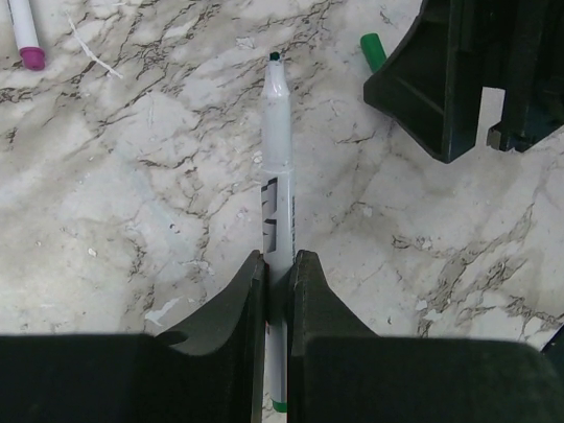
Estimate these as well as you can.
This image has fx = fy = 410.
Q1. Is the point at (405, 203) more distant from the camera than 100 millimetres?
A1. Yes.

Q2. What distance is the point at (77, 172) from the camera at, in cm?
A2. ~20.7 centimetres.

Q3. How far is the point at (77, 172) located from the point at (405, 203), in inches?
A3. ~7.3 inches.

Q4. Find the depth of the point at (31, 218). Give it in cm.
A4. ~19.9 centimetres.

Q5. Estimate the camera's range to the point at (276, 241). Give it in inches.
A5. ~5.1 inches.

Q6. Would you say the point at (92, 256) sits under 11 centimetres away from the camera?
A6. No.

